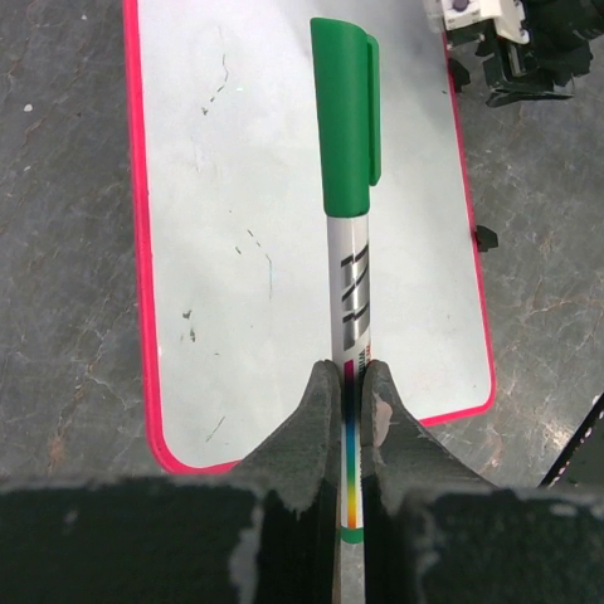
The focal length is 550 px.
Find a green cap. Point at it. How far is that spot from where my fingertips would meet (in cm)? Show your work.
Where the fingertips would meet: pixel (353, 371), depth ≈ 14.9 cm
Green cap: pixel (342, 44), depth ≈ 11.1 cm
Ahead = object depth - fingertip depth = 11.1 - 14.9 = -3.8 cm
Right of the fingertips ≈ -0.2 cm
Down from the fingertips ≈ -7.2 cm
Total distance = √(ahead² + right² + down²) = √((-3.8)² + (-0.2)² + (-7.2)²) = 8.1 cm
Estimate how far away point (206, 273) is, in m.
0.270
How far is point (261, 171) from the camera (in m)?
0.304
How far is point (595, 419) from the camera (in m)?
0.484
